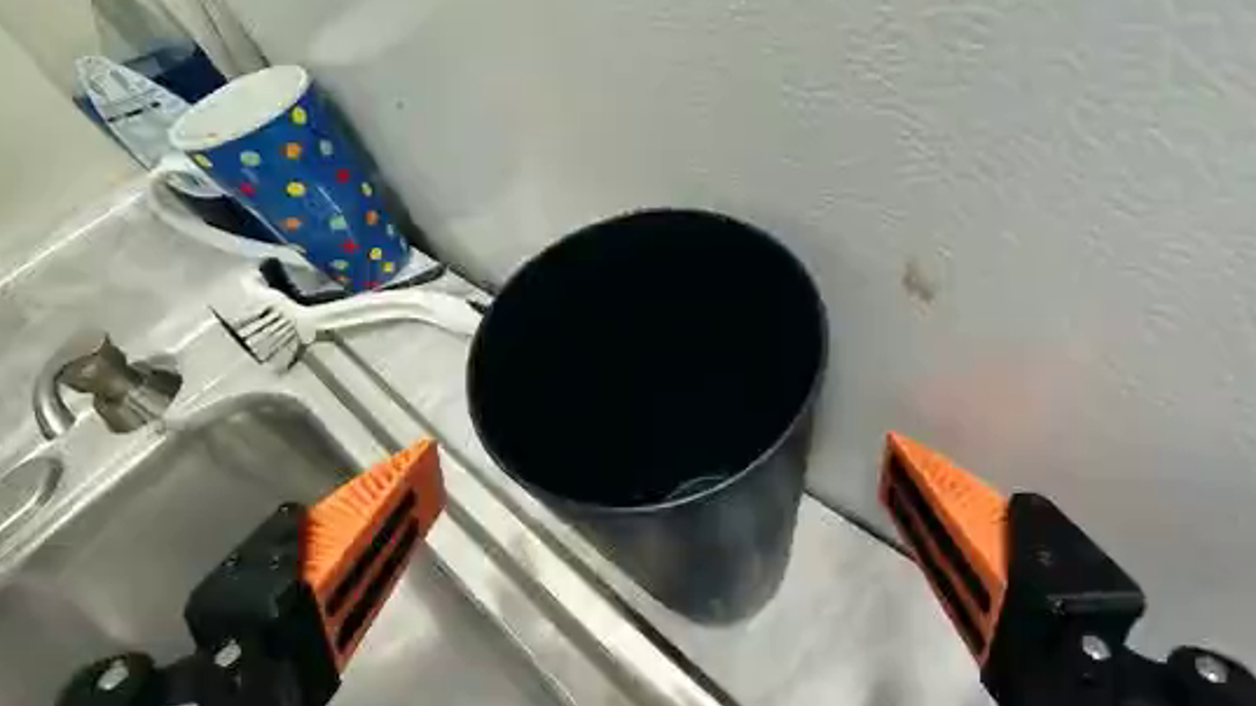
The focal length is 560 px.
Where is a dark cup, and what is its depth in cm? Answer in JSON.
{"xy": [646, 363], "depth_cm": 19.6}
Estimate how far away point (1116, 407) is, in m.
0.12
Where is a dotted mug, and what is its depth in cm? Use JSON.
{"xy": [263, 134], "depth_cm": 32.0}
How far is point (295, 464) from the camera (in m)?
0.41
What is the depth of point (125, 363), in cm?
37.3
